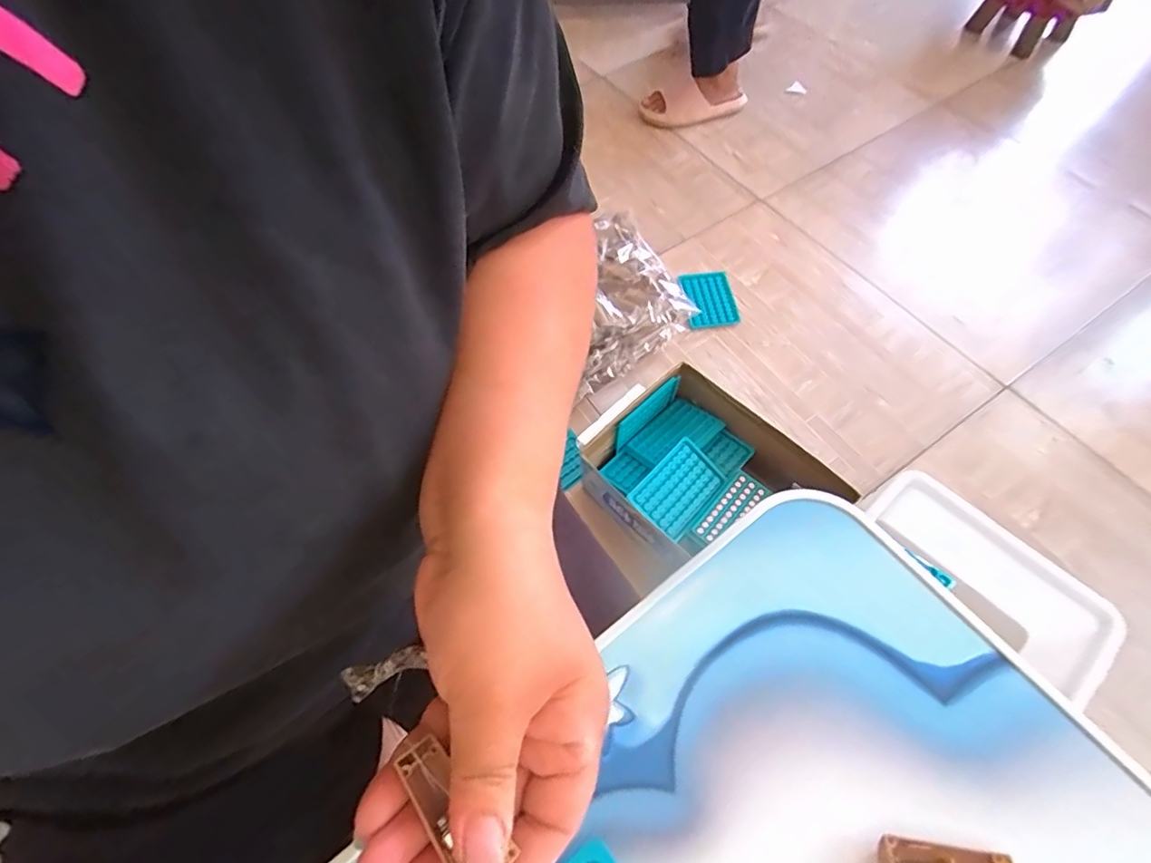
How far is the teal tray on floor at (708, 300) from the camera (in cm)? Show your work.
Edges: (702, 272), (716, 328)
Real size ≈ 10.9 cm
Size in pixels = √((716 - 702)² + (328 - 272)²) = 58 px
Focal length ≈ 540 px
Depth = focal length · real size / size in pixels = 540 · 10.9 / 58 = 101.5 cm
